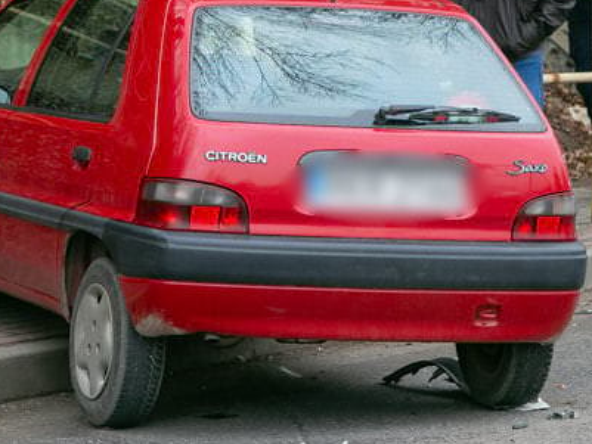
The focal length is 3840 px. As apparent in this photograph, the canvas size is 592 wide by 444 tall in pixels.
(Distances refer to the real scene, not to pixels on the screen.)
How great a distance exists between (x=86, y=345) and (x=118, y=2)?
151 centimetres

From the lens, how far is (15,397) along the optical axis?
15.7m

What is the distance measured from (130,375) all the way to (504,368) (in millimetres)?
1832

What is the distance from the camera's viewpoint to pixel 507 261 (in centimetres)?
1398

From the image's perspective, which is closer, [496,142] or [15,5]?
[496,142]

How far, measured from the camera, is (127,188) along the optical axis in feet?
45.8

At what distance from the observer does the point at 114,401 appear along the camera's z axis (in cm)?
1424

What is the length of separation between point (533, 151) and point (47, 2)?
291cm

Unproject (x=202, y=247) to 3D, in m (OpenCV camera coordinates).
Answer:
(-0.33, 0.09, 13.50)

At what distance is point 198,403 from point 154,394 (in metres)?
1.32

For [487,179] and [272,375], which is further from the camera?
[272,375]

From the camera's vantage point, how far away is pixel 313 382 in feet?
54.0

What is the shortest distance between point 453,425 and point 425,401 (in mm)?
933

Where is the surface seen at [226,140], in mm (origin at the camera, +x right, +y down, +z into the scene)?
(-246, -288, 13611)

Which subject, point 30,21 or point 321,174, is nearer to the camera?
point 321,174

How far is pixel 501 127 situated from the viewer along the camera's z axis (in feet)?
47.2

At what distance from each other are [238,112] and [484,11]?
649 cm

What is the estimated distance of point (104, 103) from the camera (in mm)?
14635

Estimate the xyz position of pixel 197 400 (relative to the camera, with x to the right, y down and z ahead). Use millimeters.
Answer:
(-405, 732, 15720)

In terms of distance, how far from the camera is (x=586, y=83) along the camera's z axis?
23307 millimetres

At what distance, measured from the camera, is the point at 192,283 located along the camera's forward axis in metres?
13.5
